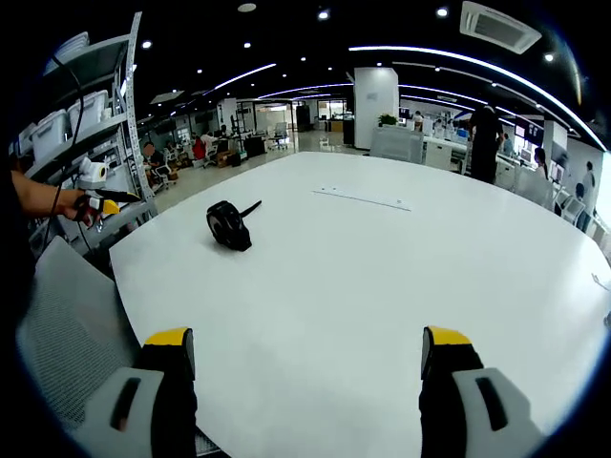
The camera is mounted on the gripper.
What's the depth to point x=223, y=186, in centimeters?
73.5
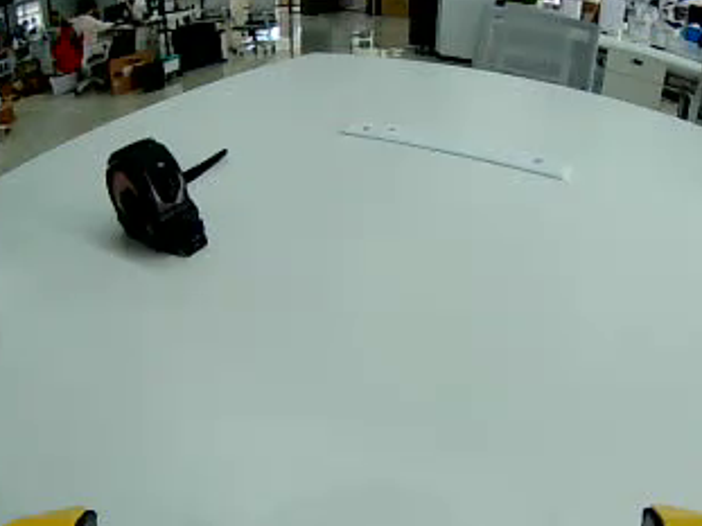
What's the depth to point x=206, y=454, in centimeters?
22.6
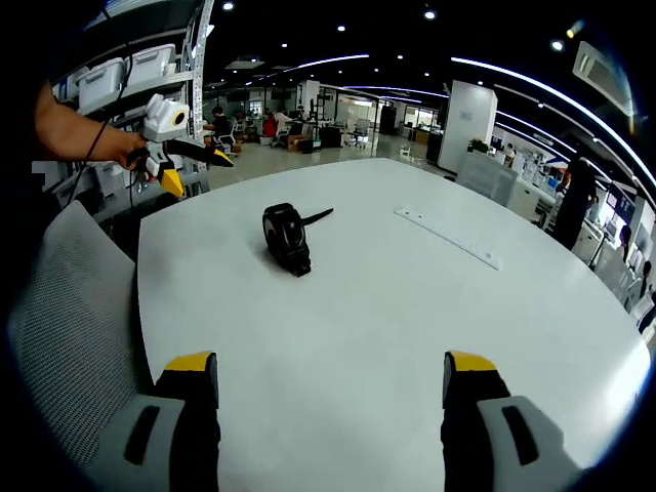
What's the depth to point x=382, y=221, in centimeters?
47.7
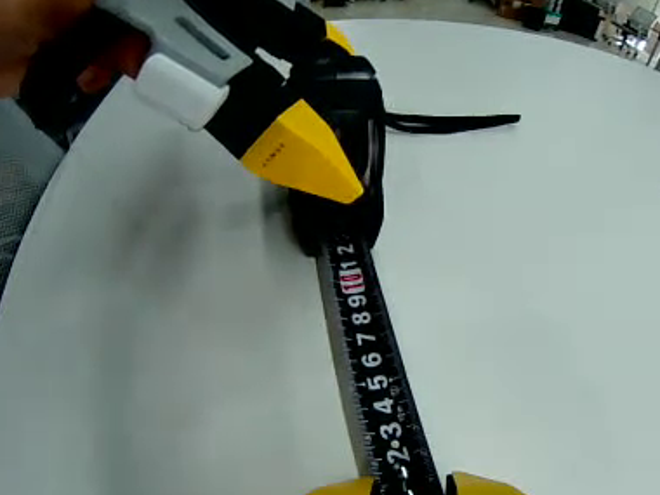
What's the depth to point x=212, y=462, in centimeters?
12.6
